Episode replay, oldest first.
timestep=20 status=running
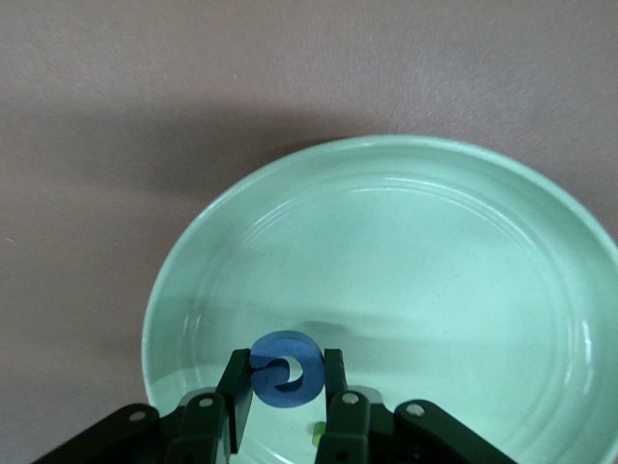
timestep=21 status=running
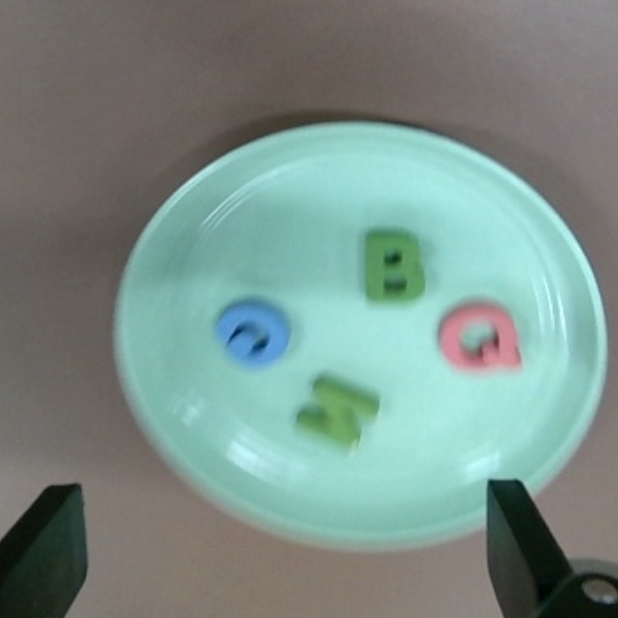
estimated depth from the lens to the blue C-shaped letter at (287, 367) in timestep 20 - 150 mm
